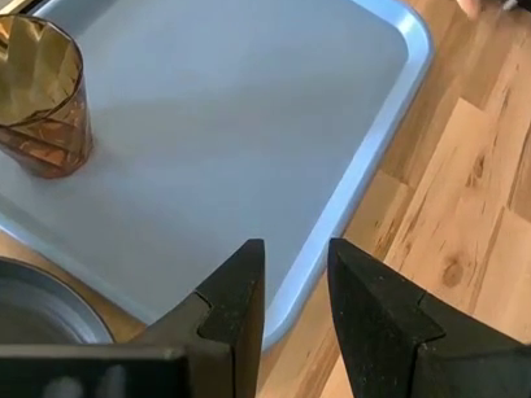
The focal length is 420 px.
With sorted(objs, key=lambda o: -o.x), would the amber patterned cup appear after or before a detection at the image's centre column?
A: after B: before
A: after
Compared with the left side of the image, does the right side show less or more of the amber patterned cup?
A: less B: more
A: less
